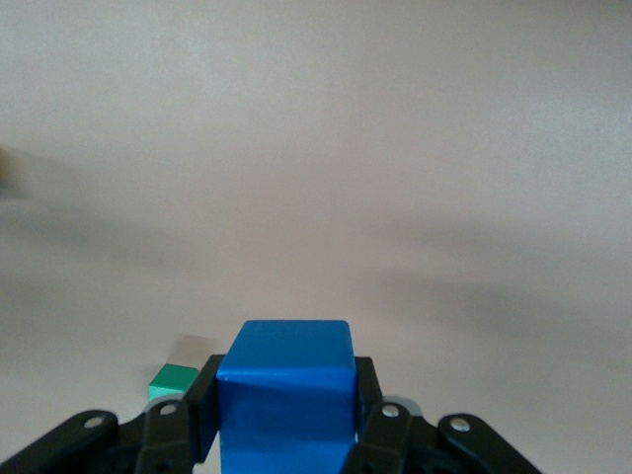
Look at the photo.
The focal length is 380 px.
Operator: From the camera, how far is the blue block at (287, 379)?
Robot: About 129 millimeters.
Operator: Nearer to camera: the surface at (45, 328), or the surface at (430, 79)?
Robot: The nearer one is the surface at (430, 79).
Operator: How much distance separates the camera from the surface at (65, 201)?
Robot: Its depth is about 488 millimeters.
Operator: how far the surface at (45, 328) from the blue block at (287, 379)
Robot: roughly 567 millimeters
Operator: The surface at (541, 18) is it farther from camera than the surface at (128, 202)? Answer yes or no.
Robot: no
